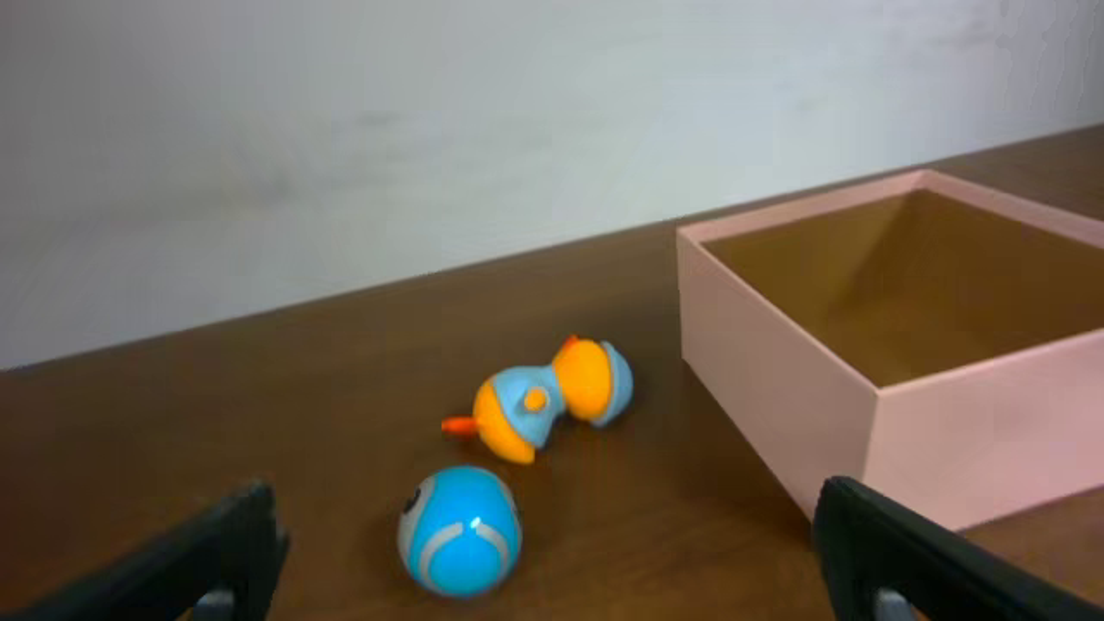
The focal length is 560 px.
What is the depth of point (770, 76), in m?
0.596
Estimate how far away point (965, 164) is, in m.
0.651
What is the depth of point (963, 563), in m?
0.064
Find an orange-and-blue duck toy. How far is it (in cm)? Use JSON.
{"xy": [580, 387], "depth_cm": 34.6}
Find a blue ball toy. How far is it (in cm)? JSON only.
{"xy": [457, 523], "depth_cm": 24.9}
